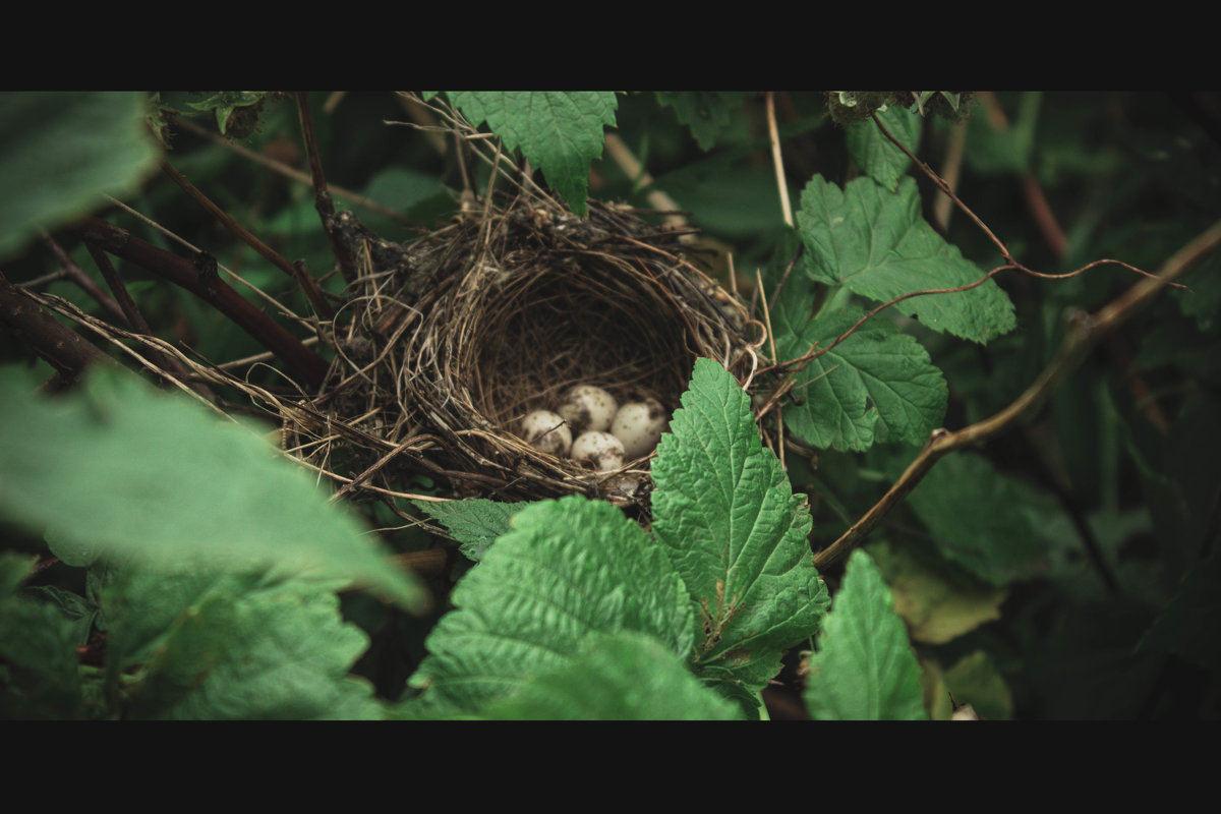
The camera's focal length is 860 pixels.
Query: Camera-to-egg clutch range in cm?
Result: 30.6 cm.
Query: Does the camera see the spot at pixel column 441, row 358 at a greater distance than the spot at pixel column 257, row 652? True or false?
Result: True.
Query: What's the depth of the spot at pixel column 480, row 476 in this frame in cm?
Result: 22.5 cm.
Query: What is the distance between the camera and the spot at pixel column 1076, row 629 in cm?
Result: 31.8 cm.
